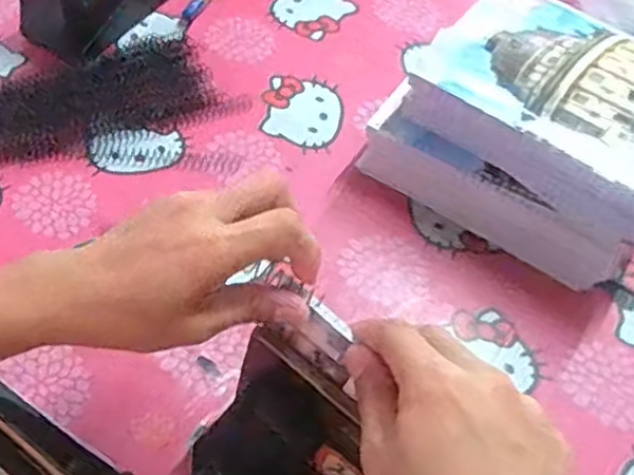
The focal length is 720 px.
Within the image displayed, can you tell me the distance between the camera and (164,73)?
25.59 inches

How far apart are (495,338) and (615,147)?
157 mm

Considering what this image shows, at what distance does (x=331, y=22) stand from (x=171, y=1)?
163mm

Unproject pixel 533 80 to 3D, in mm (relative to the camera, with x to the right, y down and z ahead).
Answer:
(154, -116, 561)

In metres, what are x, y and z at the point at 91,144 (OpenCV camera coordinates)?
(-0.194, -0.080, 0.594)

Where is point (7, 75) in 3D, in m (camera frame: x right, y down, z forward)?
(-0.286, -0.151, 0.627)

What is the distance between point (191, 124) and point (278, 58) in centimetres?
12.3

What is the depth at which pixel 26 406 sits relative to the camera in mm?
460

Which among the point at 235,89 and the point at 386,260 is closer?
the point at 386,260

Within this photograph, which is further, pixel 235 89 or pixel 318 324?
pixel 235 89

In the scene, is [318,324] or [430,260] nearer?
[318,324]

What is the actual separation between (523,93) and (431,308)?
0.17 metres

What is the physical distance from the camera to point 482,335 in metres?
0.56

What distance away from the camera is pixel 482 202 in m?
0.59

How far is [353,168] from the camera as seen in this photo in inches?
24.91

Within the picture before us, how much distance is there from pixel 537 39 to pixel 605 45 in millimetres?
52

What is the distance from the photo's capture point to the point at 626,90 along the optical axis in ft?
1.87

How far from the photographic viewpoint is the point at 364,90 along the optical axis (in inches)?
26.85

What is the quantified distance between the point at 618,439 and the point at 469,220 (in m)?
0.18

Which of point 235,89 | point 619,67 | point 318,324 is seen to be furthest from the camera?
point 235,89

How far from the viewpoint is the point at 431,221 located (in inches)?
24.15

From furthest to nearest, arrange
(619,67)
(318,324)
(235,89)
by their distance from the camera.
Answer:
(235,89), (619,67), (318,324)

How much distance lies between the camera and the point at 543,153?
0.54m
